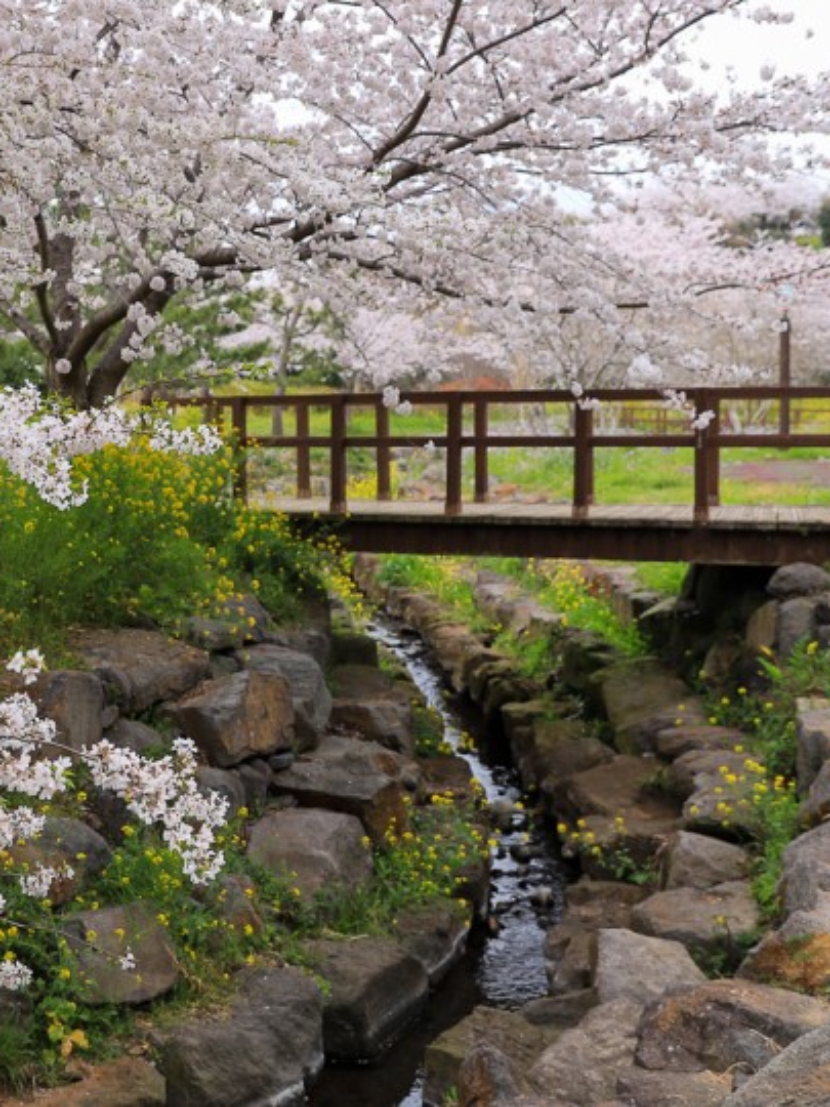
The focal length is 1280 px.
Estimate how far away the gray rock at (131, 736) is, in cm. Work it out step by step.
Opposite edges: (107, 727), (168, 748)
Real size ≈ 33.8 cm
Size in pixels = √((168 − 107)² + (748 − 727)²) = 65 px
Distance = focal length × real size / size in pixels = 1280 × 33.8 / 65 = 665.6 cm
